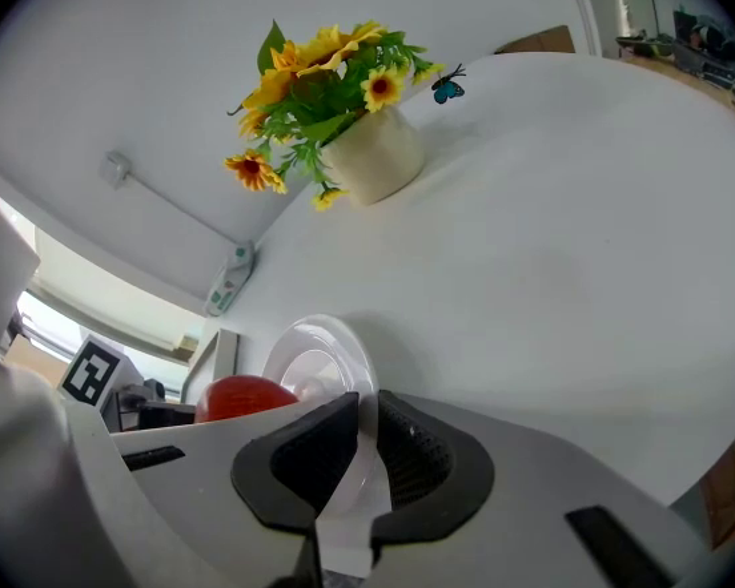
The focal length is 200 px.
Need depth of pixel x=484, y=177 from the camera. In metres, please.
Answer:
0.134
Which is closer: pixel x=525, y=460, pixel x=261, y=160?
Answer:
pixel x=525, y=460
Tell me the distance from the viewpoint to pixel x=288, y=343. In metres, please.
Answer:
0.160
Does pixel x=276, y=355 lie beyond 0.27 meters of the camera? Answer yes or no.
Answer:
no
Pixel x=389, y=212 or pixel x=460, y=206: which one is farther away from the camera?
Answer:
pixel x=389, y=212
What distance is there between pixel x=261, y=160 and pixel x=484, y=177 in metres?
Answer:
0.161
